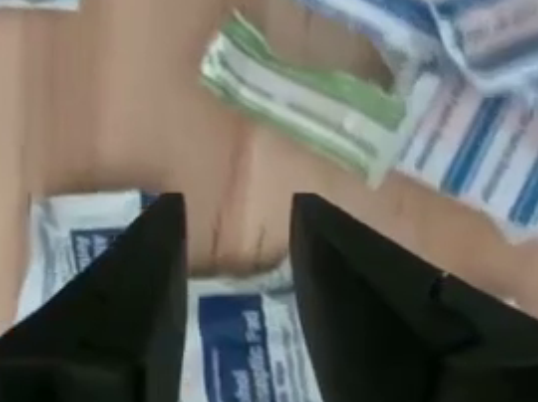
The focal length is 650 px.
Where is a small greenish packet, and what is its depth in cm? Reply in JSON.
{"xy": [345, 118], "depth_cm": 15.8}
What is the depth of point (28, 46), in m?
0.192
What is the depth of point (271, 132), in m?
0.171
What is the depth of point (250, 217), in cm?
17.5
